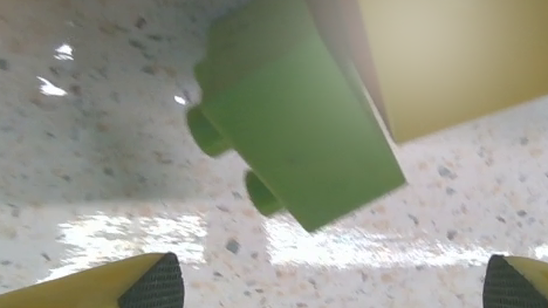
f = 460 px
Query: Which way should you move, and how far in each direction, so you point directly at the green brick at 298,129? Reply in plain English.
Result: Translate 0.005 metres to the left and 0.040 metres up.
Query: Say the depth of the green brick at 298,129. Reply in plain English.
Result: Somewhere near 0.066 metres.
